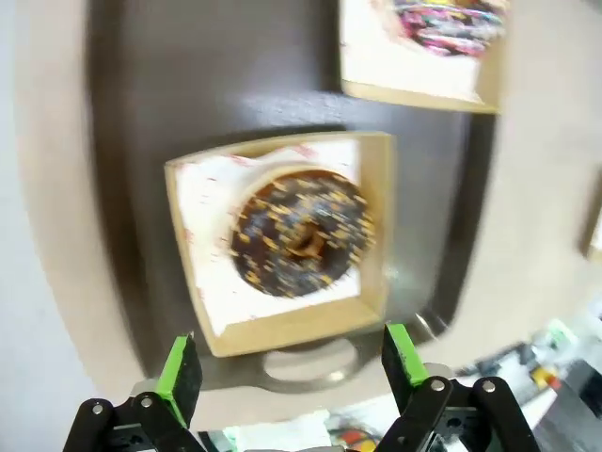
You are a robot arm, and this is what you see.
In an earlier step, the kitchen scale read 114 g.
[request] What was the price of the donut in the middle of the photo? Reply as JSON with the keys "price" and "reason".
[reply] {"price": null, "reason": "The photo doesn't show what the donut cost, so I can't tell."}
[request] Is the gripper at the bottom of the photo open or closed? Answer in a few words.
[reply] It is open.
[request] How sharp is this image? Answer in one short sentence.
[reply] The image is somewhat soft and blurry.
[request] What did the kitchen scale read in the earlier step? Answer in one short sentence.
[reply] The kitchen scale read 114 g.
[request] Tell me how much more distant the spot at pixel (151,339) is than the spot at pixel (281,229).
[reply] About 5.0 cm.
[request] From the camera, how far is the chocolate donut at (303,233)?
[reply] About 20.6 cm.
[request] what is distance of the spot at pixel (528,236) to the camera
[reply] About 32.7 cm.
